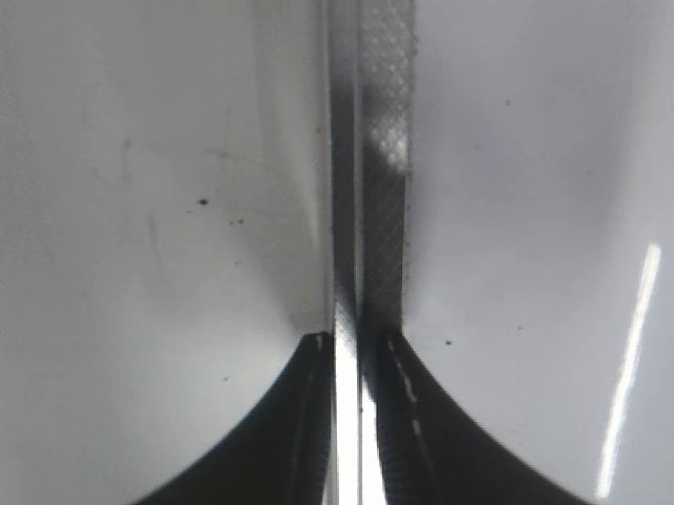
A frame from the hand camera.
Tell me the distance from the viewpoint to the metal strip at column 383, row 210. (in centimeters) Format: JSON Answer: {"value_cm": 11}
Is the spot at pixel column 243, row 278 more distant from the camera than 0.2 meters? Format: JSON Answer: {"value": false}
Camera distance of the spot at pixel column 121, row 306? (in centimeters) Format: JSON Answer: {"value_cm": 12}
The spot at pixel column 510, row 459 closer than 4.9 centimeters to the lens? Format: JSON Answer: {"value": false}
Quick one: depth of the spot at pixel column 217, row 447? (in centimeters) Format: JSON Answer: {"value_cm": 7}
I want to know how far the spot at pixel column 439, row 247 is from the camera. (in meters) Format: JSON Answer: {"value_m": 0.11}
